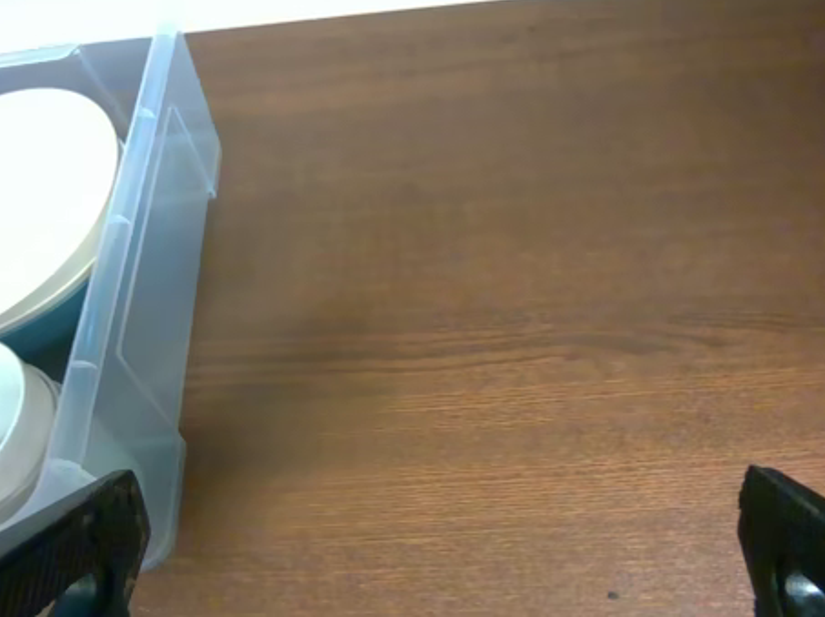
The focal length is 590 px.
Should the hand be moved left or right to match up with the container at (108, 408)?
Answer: left
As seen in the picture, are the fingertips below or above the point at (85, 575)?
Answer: above
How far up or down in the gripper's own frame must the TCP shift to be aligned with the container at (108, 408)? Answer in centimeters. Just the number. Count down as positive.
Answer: 9.0
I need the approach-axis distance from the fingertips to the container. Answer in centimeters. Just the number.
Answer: 14.7
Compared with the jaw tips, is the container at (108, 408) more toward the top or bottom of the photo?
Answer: top
